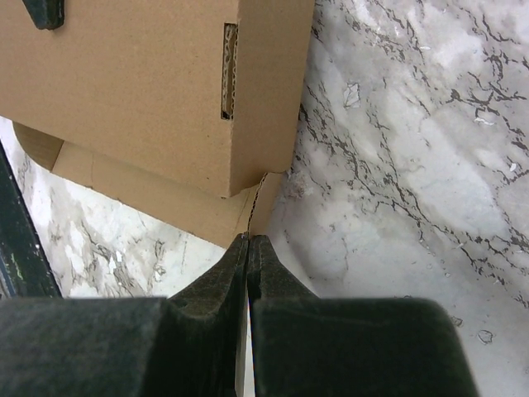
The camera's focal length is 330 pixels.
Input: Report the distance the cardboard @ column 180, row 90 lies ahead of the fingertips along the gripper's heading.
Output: ~27 millimetres
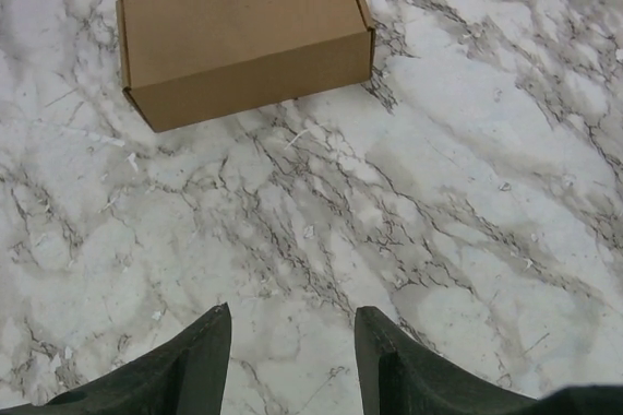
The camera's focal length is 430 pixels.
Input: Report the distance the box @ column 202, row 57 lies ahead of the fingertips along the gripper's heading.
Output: ~225 millimetres
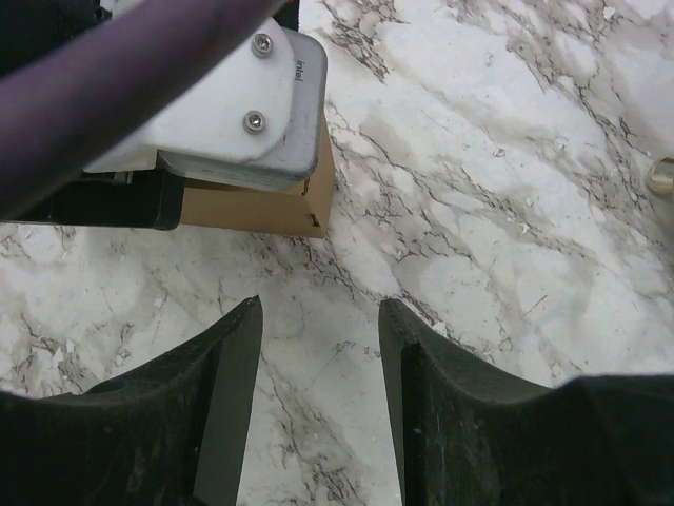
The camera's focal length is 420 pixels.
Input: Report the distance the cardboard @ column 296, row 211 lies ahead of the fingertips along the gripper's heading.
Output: ~90 millimetres
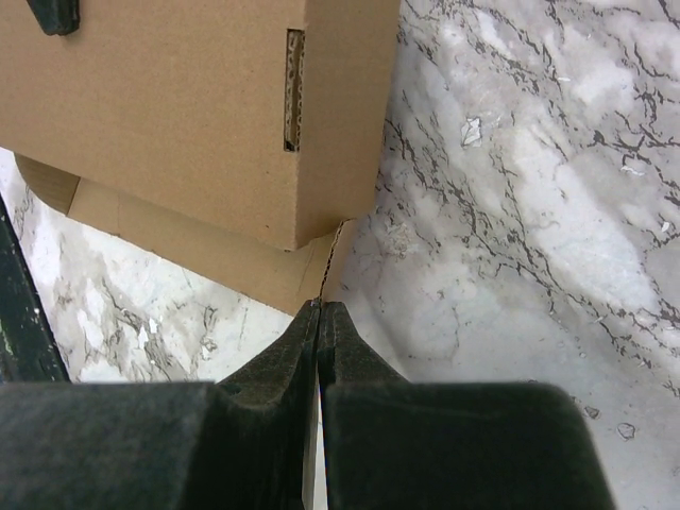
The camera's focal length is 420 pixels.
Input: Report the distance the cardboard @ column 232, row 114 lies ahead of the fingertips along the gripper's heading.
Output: ~28 millimetres
